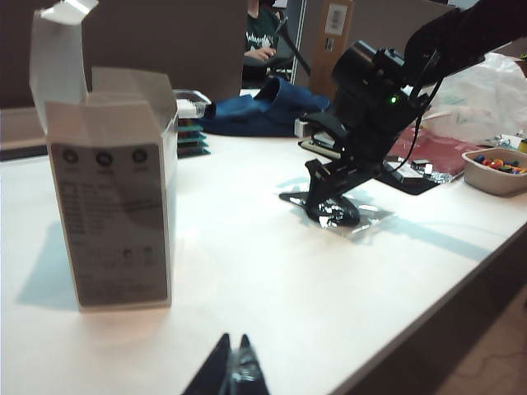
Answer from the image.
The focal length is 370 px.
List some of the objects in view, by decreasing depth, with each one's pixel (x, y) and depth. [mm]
- white plastic bag: [478, 104], 945 mm
- brown cardboard box: [333, 35], 874 mm
- red plastic bag: [445, 154], 844 mm
- dark blue cloth: [273, 112], 817 mm
- clear plastic container: [191, 104], 728 mm
- beige plastic tray: [486, 178], 685 mm
- clear plastic bag: [370, 216], 561 mm
- white cardboard box: [112, 147], 264 mm

